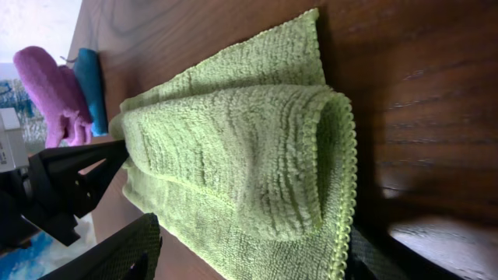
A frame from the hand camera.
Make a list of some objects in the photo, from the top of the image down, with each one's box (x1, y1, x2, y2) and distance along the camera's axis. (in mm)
1. purple towel: [13, 47, 92, 148]; 373 mm
2. blue towel: [74, 48, 108, 136]; 397 mm

